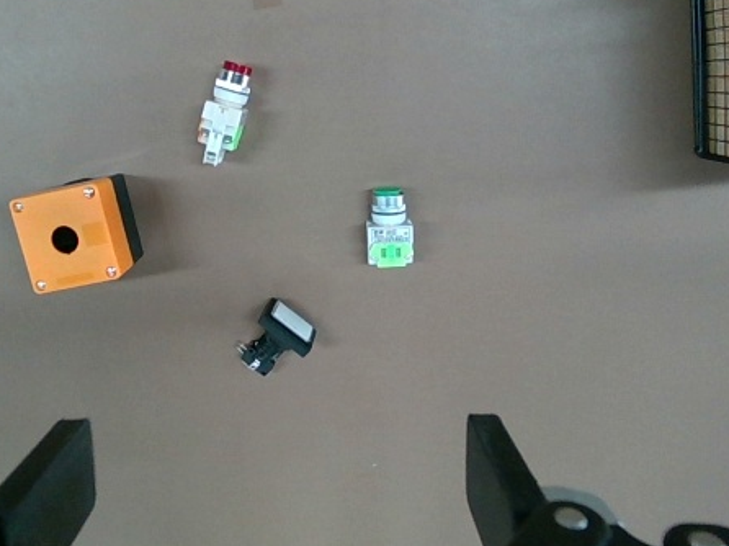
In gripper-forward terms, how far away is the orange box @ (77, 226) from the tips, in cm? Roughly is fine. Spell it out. thirty-two centimetres
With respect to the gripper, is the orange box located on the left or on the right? left
